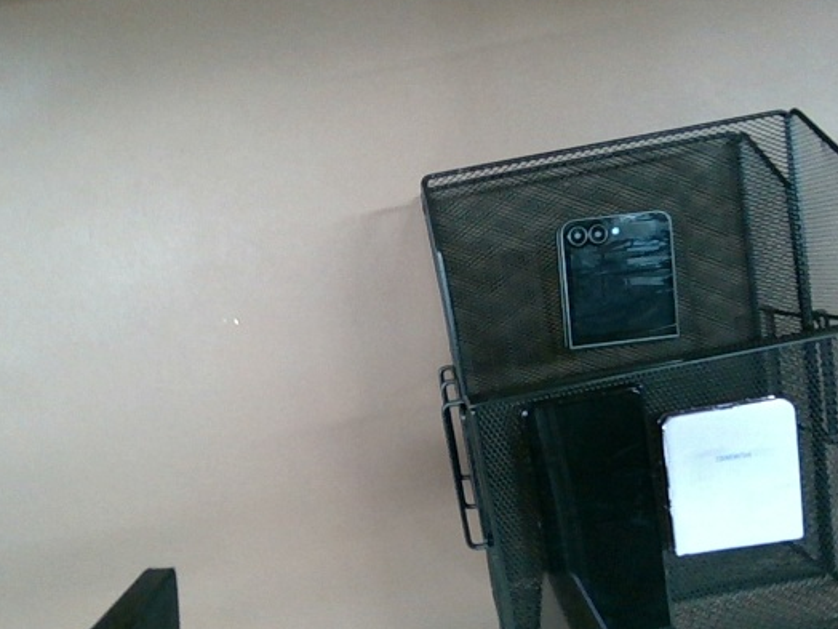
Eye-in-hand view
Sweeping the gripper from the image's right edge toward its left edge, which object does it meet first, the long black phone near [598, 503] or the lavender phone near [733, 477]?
The lavender phone.

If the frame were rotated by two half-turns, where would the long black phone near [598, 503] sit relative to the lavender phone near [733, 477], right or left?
Left.

